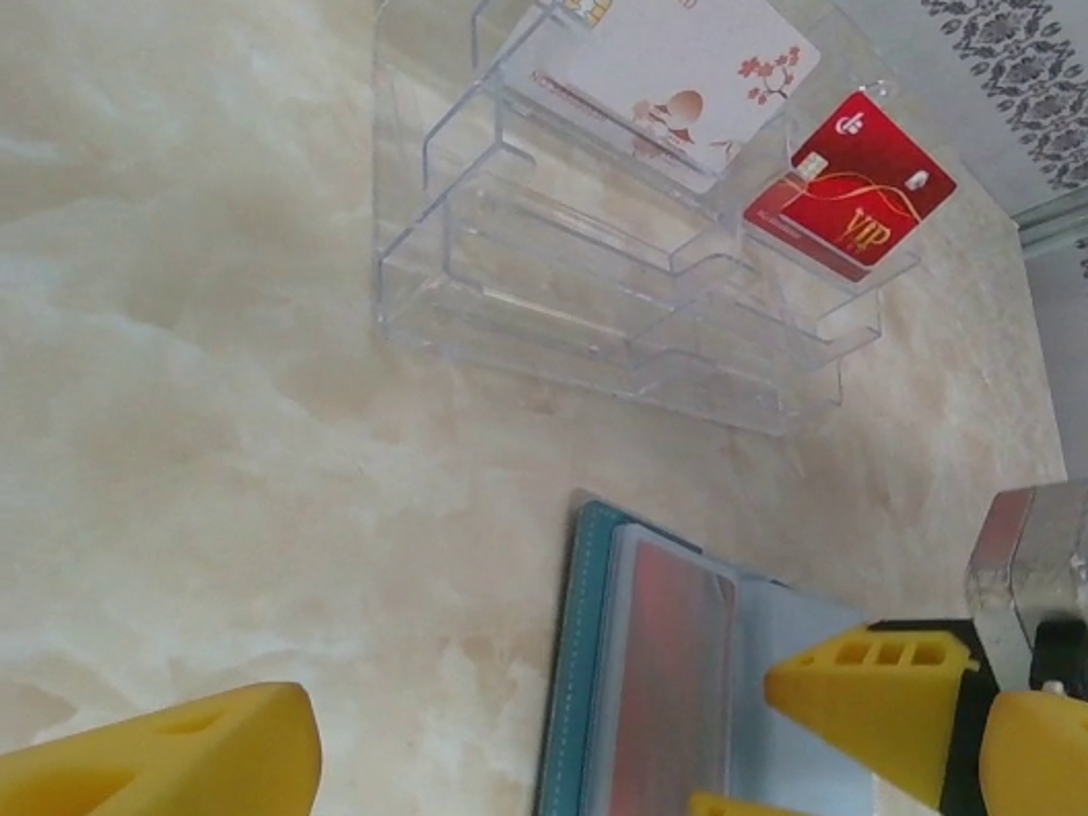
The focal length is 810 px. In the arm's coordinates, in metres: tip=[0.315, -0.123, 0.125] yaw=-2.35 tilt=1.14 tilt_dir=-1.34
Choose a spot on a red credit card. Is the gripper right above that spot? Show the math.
Red credit card: at (660, 676)
Spot straight below the gripper: (220, 751)
Error right in the picture ≈ 0.119 m
Error up in the picture ≈ 0.026 m
Picture right, in the arm's axes = (cos(yaw), sin(yaw)) = (cos(-2.35), sin(-2.35)) = (-0.703, -0.711)
Picture up, in the arm's axes = (-sin(yaw), cos(yaw)) = (0.711, -0.703)
Move = error right · picture right + error up · picture up = 0.119 · (-0.703, -0.711) + 0.026 · (0.711, -0.703) = (-0.065, -0.103) m
Target = tip + move = (0.315, -0.123) + (-0.065, -0.103) = (0.250, -0.226) m
Length of the move = √((-0.065)² + (-0.103)²) = 0.122 m
Lined up (within 0.02 m)? 0.122 ≥ 0.02, so no
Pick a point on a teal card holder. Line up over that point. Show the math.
Teal card holder: at (567, 714)
Spot straight below the gripper: (220, 751)
Error right in the picture ≈ 0.088 m
Error up in the picture ≈ 0.014 m
Picture right, in the arm's axes = (cos(yaw), sin(yaw)) = (cos(-2.35), sin(-2.35)) = (-0.703, -0.711)
Picture up, in the arm's axes = (-sin(yaw), cos(yaw)) = (0.711, -0.703)
Move = error right · picture right + error up · picture up = 0.088 · (-0.703, -0.711) + 0.014 · (0.711, -0.703) = (-0.052, -0.072) m
Target = tip + move = (0.315, -0.123) + (-0.052, -0.072) = (0.263, -0.195) m
Length of the move = √((-0.052)² + (-0.072)²) = 0.089 m
Lined up before moving (within 0.02 m)? 0.089 ≥ 0.02, so no
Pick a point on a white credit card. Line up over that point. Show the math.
White credit card: at (668, 46)
Spot straight below the gripper: (220, 751)
Error right in the picture ≈ 0.043 m
Error up in the picture ≈ 0.173 m
Picture right, in the arm's axes = (cos(yaw), sin(yaw)) = (cos(-2.35), sin(-2.35)) = (-0.703, -0.711)
Picture up, in the arm's axes = (-sin(yaw), cos(yaw)) = (0.711, -0.703)
Move = error right · picture right + error up · picture up = 0.043 · (-0.703, -0.711) + 0.173 · (0.711, -0.703) = (0.093, -0.152) m
Target = tip + move = (0.315, -0.123) + (0.093, -0.152) = (0.408, -0.275) m
Length of the move = √(0.093² + (-0.152)²) = 0.178 m
Lined up before moving (within 0.02 m)? 0.178 ≥ 0.02, so no
